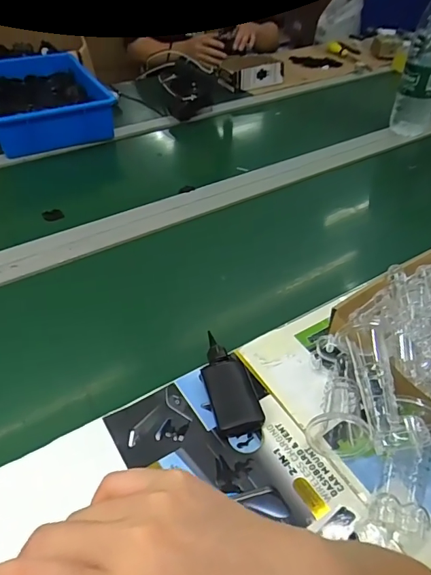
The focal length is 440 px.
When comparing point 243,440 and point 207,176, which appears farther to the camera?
point 207,176

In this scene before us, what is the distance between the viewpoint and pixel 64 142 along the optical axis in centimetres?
103.1

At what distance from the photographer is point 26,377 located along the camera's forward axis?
2.895ft

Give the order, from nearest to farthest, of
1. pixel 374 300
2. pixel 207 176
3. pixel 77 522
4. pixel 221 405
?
1. pixel 77 522
2. pixel 221 405
3. pixel 374 300
4. pixel 207 176

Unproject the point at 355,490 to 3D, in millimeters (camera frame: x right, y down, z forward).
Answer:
(147, 213, 460)

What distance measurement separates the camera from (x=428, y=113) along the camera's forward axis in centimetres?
109.6

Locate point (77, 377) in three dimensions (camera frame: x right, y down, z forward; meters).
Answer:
(-0.285, 0.187, 0.931)

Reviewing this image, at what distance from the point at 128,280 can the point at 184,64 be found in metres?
0.622

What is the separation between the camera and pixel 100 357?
94.9 cm

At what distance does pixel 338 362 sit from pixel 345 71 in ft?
4.193

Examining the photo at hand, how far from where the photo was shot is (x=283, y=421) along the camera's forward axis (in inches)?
20.35

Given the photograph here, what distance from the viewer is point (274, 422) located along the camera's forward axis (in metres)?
0.517

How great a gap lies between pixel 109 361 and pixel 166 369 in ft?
0.404

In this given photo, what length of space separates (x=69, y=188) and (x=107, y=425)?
2.727ft

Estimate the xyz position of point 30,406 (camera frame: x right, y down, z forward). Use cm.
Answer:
(-36.5, 23.6, 89.0)

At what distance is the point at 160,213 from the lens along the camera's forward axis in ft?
2.857

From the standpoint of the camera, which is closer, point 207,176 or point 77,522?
point 77,522

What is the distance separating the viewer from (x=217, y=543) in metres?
0.186

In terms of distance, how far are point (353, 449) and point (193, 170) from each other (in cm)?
114.4

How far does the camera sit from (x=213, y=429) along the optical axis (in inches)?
19.75

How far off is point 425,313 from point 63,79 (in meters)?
1.162

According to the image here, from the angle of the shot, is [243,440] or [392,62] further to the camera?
[392,62]

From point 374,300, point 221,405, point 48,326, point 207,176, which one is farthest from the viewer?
point 207,176
